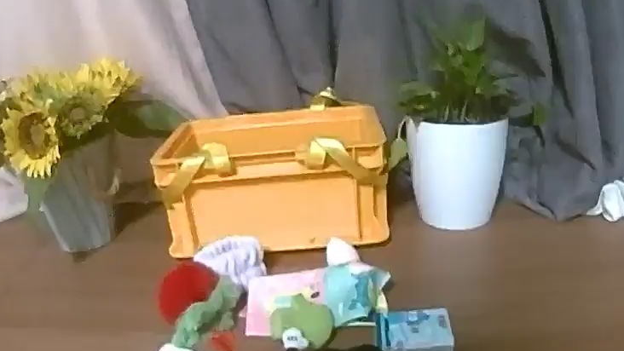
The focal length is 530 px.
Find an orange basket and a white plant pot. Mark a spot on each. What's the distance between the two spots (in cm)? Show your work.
Orange basket: at (285, 179), depth ≈ 63.4 cm
White plant pot: at (455, 159), depth ≈ 66.2 cm
Gap across the image ≈ 21.3 cm
Depth gap = 66.2 - 63.4 = 2.8 cm
Straight-line distance = √(gap across the image² + depth gap²) = √(21.3² + 2.8²) = 21.5 cm
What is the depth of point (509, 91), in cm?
67.1
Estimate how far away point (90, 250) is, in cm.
70.0
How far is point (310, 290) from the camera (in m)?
0.57
